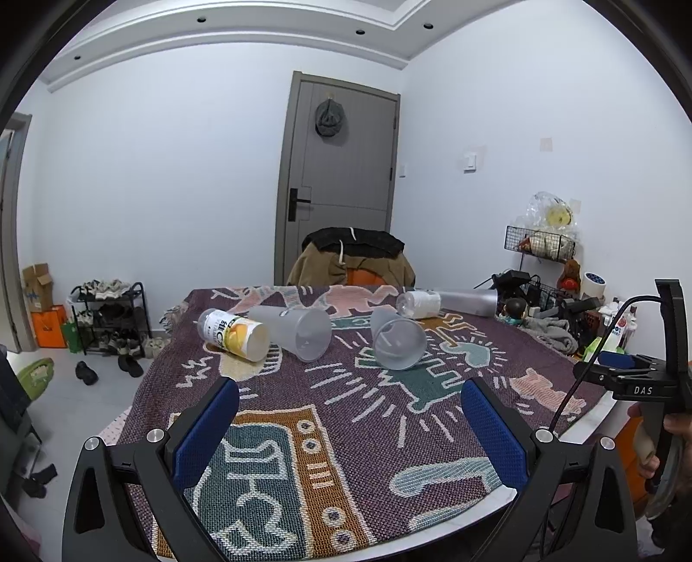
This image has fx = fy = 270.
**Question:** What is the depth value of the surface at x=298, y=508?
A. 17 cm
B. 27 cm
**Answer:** A

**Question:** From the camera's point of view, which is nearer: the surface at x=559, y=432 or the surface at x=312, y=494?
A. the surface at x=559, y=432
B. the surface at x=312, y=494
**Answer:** B

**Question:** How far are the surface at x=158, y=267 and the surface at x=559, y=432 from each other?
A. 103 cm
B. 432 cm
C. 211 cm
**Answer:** C

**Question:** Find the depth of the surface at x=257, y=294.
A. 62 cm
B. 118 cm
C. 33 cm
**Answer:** A

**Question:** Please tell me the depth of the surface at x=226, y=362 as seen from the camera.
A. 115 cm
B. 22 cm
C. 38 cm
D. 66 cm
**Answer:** C

